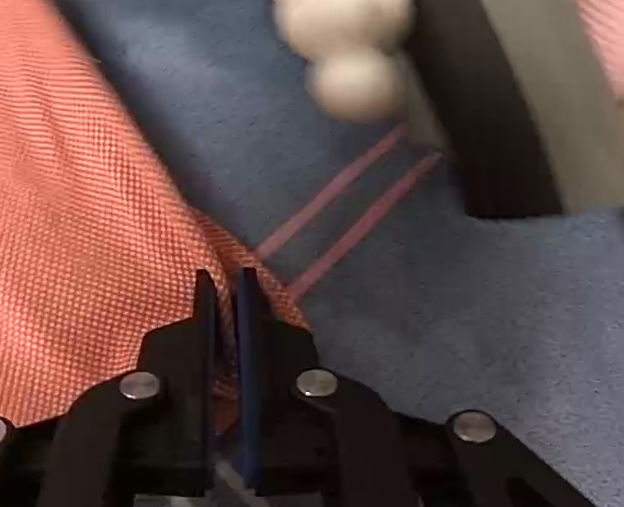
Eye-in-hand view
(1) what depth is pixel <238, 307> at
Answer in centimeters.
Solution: 11.0
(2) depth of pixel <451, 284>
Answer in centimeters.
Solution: 14.1
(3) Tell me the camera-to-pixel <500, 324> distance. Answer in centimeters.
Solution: 13.8
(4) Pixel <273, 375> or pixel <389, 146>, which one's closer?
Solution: pixel <273, 375>
